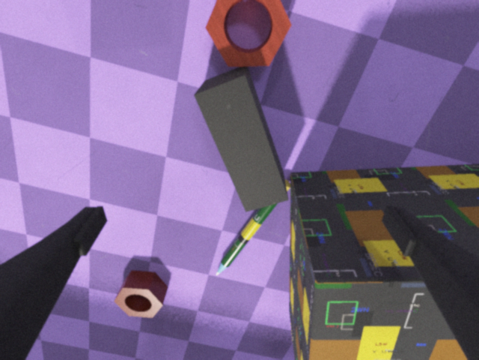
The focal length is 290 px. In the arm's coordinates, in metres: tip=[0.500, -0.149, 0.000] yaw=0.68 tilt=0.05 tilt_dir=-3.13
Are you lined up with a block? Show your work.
Block: pixel (242, 138)
Going straight down, the gripper lands at: (247, 151)
Error right in the image: about -0.002 m
Error up in the image: about 0.007 m
Image right, in the arm's axes = (cos(yaw), sin(yaw)) = (cos(0.68), sin(0.68)) = (0.778, 0.629)
Image up, in the arm's axes = (-sin(yaw), cos(yaw)) = (-0.629, 0.778)
Move = error right * image right + error up * image up = -0.002 * (0.778, 0.629) + 0.007 * (-0.629, 0.778) = (-0.006, 0.004) m
Target = tip + move = (0.500, -0.149) + (-0.006, 0.004) = (0.494, -0.145) m
Length of the move = sqrt((-0.006)^2 + 0.004^2) = 0.007 m
Lined up (within 0.02 m)? 0.007 < 0.02, so yes
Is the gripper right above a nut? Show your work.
Nut: pixel (248, 55)
Going straight down, the gripper lands at: (247, 151)
Error right in the image: about 0.000 m
Error up in the image: about 0.040 m
Image right, in the arm's axes = (cos(yaw), sin(yaw)) = (cos(0.68), sin(0.68)) = (0.778, 0.629)
Image up, in the arm's axes = (-sin(yaw), cos(yaw)) = (-0.629, 0.778)
Move = error right * image right + error up * image up = 0.000 * (0.778, 0.629) + 0.040 * (-0.629, 0.778) = (-0.025, 0.031) m
Target = tip + move = (0.500, -0.149) + (-0.025, 0.031) = (0.475, -0.118) m
Length of the move = sqrt((-0.025)^2 + 0.031^2) = 0.040 m
Lined up (within 0.02 m)? 0.040 >= 0.02, so no
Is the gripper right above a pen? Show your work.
Pen: pixel (247, 234)
Going straight down, the gripper lands at: (247, 151)
Error right in the image: about 0.001 m
Error up in the image: about -0.070 m
Image right, in the arm's axes = (cos(yaw), sin(yaw)) = (cos(0.68), sin(0.68)) = (0.778, 0.629)
Image up, in the arm's axes = (-sin(yaw), cos(yaw)) = (-0.629, 0.778)
Move = error right * image right + error up * image up = 0.001 * (0.778, 0.629) + (-0.070) * (-0.629, 0.778) = (0.045, -0.054) m
Target = tip + move = (0.500, -0.149) + (0.045, -0.054) = (0.545, -0.203) m
Length of the move = sqrt(0.045^2 + (-0.054)^2) = 0.070 m
Lined up (within 0.02 m)? 0.070 >= 0.02, so no
